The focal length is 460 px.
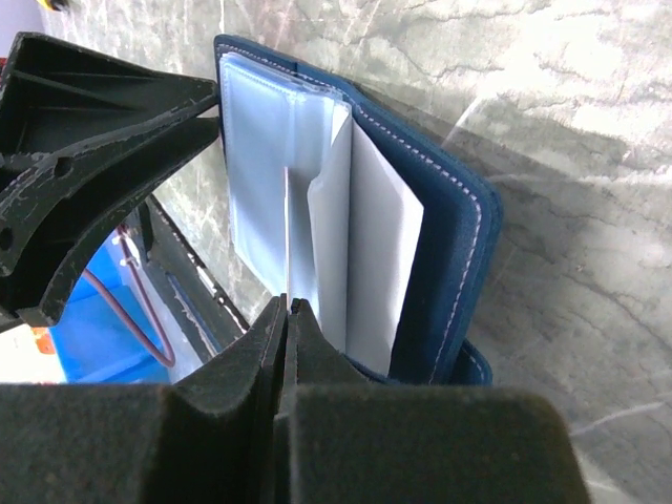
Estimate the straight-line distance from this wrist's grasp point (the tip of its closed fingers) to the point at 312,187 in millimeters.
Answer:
39

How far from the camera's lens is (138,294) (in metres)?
0.59

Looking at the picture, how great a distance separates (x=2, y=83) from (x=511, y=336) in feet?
0.63

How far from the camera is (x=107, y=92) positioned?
18.8 cm

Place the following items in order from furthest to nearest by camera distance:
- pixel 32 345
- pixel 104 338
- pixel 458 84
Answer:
pixel 32 345 > pixel 104 338 > pixel 458 84

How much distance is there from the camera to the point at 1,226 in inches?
5.39

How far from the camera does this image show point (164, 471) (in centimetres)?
3.3

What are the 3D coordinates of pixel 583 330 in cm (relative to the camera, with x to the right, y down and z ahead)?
(5.7, 1.8, 10.8)

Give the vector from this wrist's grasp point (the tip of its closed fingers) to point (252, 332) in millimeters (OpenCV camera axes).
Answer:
(-5, 1, -41)

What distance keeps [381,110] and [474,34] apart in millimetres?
33

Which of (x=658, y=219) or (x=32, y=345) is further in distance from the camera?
(x=32, y=345)

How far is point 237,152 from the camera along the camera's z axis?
188mm

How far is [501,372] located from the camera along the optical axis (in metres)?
0.13

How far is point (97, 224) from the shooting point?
0.629 ft

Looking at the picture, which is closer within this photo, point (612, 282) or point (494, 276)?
point (612, 282)

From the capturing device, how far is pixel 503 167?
111 millimetres

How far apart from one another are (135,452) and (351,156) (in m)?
0.12

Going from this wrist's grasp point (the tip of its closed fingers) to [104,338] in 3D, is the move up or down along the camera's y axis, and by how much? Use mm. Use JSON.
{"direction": "down", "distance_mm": 92}

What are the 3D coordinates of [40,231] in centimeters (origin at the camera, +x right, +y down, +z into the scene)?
(-12.4, -0.9, 18.2)

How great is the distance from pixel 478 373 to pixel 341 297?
5.0cm

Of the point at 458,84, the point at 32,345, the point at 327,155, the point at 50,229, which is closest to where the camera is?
the point at 458,84

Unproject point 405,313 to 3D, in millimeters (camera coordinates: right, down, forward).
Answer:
(22, 19, 144)

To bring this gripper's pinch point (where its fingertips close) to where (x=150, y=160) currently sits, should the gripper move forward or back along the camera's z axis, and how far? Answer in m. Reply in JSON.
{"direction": "forward", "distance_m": 0.058}

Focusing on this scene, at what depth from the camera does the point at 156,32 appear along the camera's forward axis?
10.08 inches

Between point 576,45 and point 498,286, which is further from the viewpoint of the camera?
point 498,286

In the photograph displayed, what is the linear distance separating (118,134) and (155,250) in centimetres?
26.5

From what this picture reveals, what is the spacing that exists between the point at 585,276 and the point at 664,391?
0.03 m
